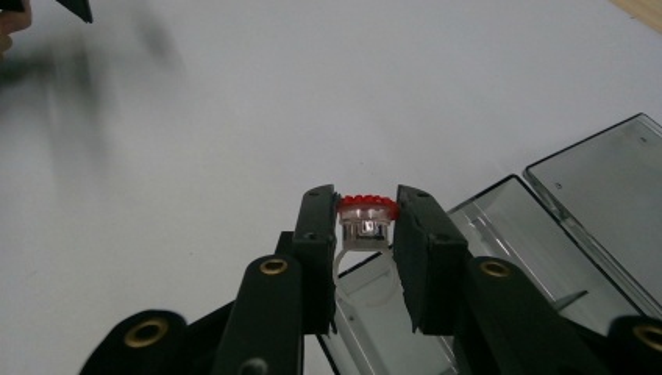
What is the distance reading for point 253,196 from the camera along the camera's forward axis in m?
0.233

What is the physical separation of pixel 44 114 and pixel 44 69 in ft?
0.200

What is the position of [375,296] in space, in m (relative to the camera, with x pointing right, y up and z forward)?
(0.026, -0.062, 0.193)

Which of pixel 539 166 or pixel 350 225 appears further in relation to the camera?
pixel 539 166

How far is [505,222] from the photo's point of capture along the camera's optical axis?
0.652 feet

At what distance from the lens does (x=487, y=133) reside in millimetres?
229

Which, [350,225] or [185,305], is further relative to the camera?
[185,305]

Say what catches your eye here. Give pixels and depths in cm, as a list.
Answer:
- box [522,227]: 19.3 cm

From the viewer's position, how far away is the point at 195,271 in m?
0.215

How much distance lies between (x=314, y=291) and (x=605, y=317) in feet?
0.587

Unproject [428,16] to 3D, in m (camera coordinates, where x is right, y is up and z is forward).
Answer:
(0.083, 0.145, 0.286)

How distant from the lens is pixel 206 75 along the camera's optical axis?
11.44 inches

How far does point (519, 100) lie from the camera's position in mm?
238

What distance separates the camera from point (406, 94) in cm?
25.3

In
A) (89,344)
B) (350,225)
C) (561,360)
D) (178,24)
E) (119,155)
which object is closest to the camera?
(561,360)

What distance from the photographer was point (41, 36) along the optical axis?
348 millimetres

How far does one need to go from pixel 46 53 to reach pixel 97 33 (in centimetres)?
5.3

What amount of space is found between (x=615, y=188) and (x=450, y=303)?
19.6 cm
